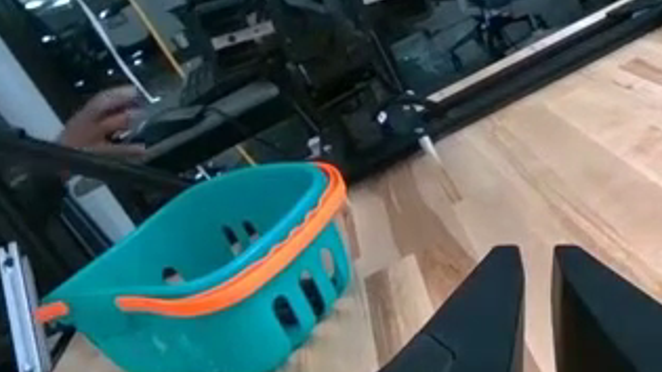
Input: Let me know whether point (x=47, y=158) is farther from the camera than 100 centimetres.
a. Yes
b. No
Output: b
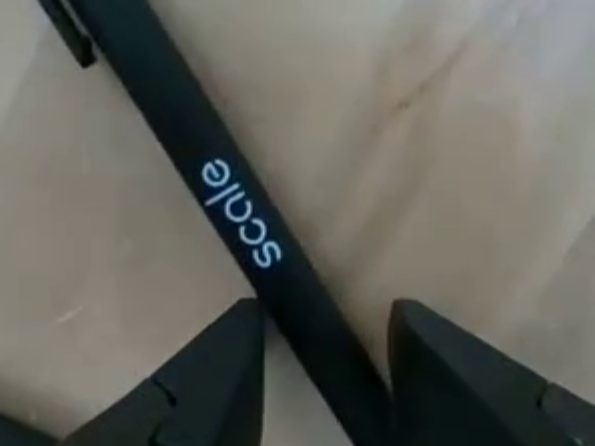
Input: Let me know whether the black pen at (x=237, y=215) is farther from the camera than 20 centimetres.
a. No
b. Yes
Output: a
